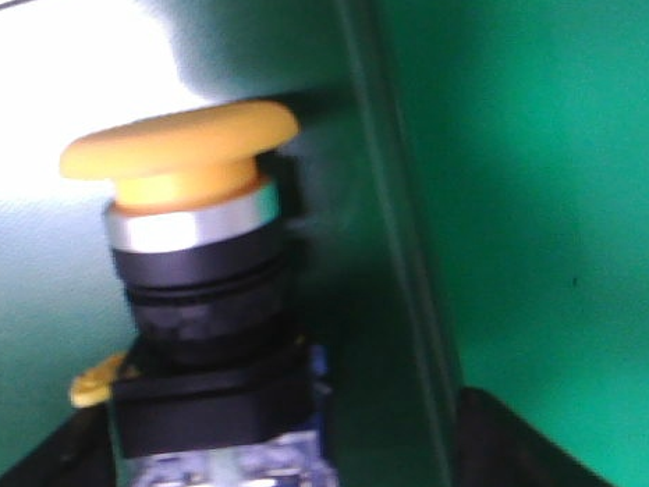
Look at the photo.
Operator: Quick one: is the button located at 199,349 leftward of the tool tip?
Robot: yep
